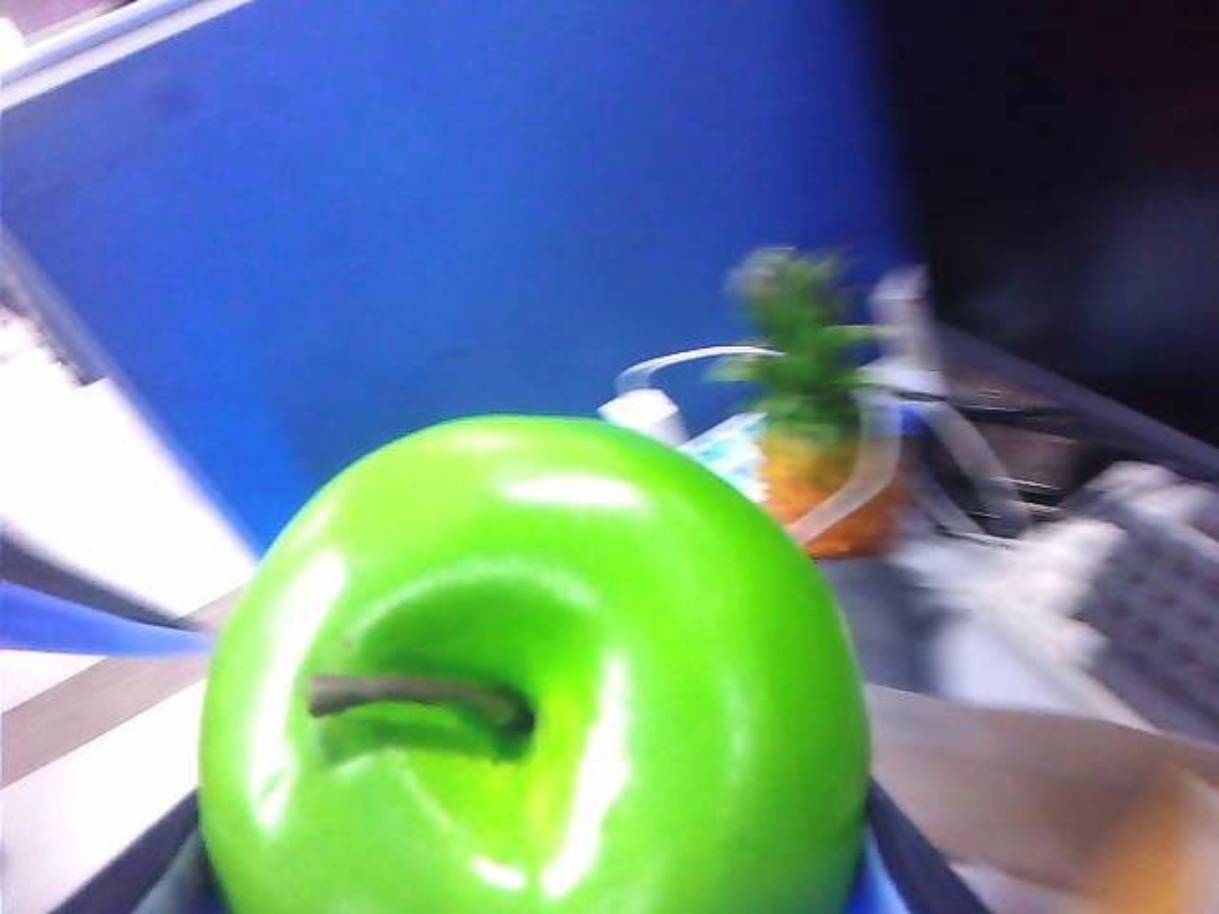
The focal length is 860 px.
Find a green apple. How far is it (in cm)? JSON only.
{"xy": [541, 667], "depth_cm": 8.8}
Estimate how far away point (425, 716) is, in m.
0.09
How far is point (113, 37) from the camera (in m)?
0.49
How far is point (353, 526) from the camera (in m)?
0.09
